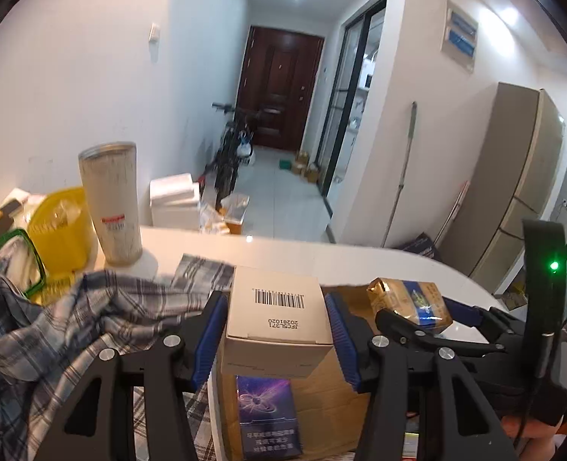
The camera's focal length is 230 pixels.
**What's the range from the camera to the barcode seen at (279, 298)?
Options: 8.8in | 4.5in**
4.5in

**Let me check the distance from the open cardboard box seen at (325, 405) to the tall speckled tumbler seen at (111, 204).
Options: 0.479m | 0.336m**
0.336m

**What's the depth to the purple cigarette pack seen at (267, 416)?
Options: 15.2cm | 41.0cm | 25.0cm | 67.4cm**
15.2cm

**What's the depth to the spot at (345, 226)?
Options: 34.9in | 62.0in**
62.0in

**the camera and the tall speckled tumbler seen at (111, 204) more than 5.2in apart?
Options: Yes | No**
Yes

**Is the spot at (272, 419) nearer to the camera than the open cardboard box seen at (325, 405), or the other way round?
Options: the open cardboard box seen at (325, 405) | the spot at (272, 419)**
the spot at (272, 419)

